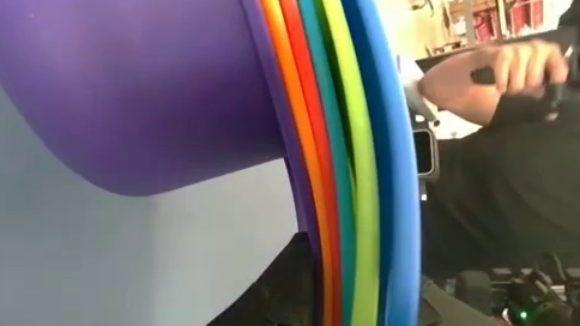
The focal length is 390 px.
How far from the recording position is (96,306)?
125 millimetres

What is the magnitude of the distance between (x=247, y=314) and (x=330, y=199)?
24mm

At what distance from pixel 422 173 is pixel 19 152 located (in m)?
0.300

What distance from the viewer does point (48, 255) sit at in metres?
0.115

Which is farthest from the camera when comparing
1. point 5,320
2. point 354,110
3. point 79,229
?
point 79,229

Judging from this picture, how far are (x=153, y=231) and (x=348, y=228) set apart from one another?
0.102m

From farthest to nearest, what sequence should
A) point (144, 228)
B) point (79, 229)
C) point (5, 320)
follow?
point (144, 228) > point (79, 229) > point (5, 320)

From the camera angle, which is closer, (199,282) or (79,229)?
(79,229)

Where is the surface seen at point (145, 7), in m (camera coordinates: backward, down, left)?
(-0.076, -0.030, 0.028)

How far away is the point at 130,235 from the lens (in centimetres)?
13.9

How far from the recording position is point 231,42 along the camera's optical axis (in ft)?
0.255

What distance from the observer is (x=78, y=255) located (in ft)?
0.402

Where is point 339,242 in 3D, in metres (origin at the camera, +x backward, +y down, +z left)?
(-0.070, 0.015, -0.009)

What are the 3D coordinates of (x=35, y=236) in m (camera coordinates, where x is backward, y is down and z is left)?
(-0.113, 0.022, 0.075)

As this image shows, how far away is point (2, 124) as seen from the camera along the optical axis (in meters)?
0.110

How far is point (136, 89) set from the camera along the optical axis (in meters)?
0.080

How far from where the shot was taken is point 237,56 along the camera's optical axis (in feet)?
0.257

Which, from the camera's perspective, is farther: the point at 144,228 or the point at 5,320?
the point at 144,228

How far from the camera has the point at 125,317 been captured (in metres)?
0.133

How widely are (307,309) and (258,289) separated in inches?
0.45

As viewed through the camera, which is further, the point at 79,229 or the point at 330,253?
the point at 79,229

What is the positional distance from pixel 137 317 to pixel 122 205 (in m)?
0.040

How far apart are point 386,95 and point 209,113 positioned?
0.122 ft
